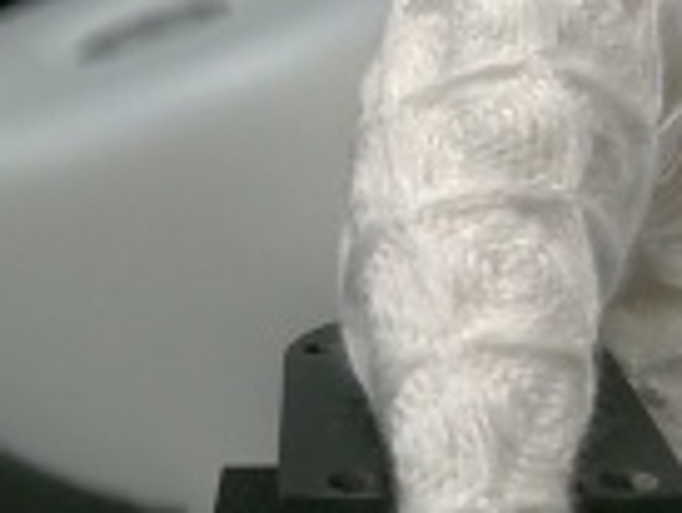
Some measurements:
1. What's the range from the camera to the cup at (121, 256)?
about 0.121 m
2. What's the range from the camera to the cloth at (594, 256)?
about 0.087 m
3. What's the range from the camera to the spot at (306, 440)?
about 0.087 m
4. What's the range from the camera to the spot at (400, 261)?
about 0.086 m
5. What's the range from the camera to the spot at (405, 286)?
about 0.086 m
